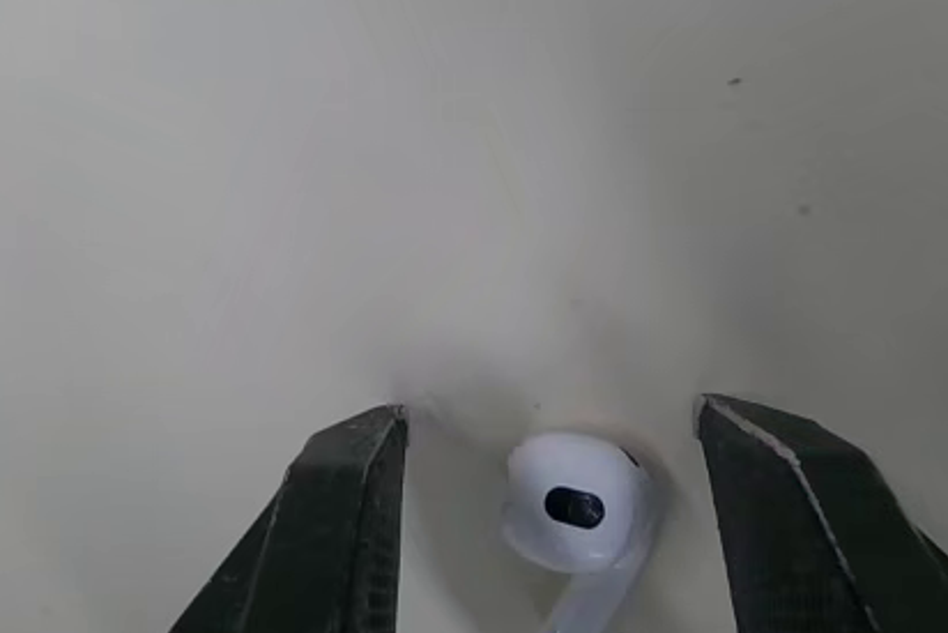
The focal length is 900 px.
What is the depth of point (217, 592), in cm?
6.8
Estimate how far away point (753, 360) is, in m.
0.104
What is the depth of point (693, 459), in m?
0.107
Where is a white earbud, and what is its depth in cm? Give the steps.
Position in the image: (578, 509)
Opposite edges: (523, 555), (647, 555)
Apparent size = 647 − 523 = 124 px
Real size ≈ 1.5 cm
Depth = focal length × real size ÷ apparent size = 900 × 1.5 ÷ 124 = 10.9 cm
